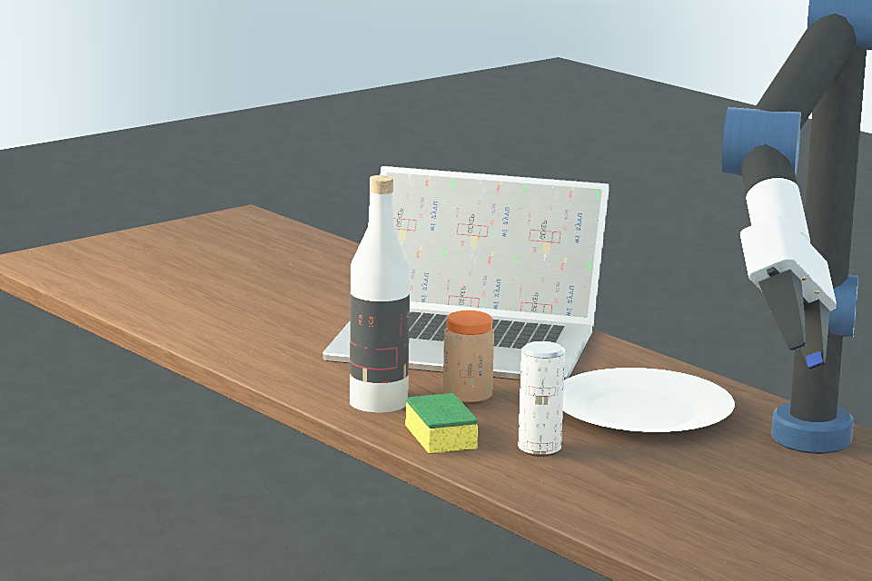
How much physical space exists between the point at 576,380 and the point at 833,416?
0.354 meters

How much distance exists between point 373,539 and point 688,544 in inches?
85.70

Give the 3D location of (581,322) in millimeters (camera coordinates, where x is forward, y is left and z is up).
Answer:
(3169, -208, -46)

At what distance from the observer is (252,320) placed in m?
3.189

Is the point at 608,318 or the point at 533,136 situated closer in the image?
the point at 608,318

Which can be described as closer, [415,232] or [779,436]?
[779,436]

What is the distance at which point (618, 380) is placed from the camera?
294.7 cm

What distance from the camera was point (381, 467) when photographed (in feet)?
8.983

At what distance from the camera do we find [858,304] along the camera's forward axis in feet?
20.264

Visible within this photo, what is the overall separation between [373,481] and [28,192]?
2.599m

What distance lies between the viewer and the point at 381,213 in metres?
2.793

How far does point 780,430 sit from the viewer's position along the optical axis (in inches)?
108.66

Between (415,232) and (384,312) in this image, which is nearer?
(384,312)

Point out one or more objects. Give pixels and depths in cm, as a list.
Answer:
- plate (645,399): 290.3 cm
- sponge (441,423): 271.1 cm

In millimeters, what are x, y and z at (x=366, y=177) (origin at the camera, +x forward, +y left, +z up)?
(7371, 231, 375)

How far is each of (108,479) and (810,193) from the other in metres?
2.546

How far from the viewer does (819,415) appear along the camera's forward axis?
2.749m

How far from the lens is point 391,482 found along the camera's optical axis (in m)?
4.897
